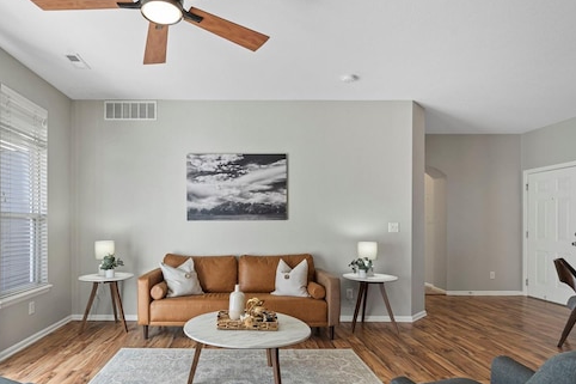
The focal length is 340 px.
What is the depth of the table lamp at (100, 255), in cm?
405.5
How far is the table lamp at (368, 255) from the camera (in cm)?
406.6
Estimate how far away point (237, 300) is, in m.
2.63
